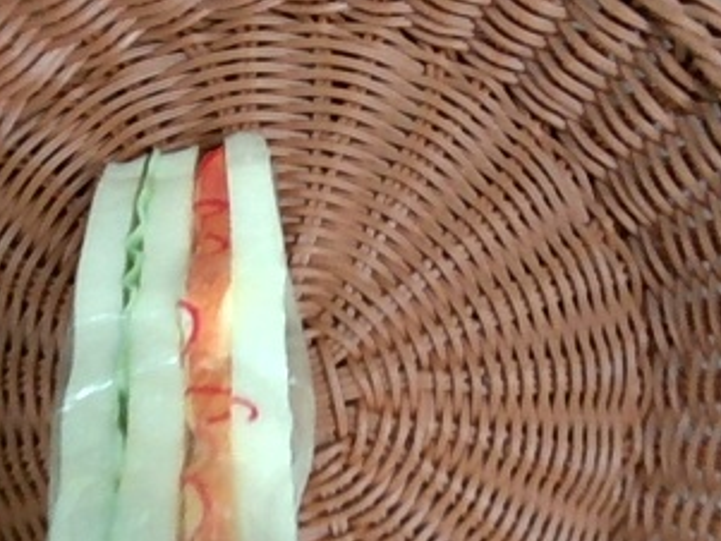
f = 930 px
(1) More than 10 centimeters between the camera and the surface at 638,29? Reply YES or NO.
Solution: YES.
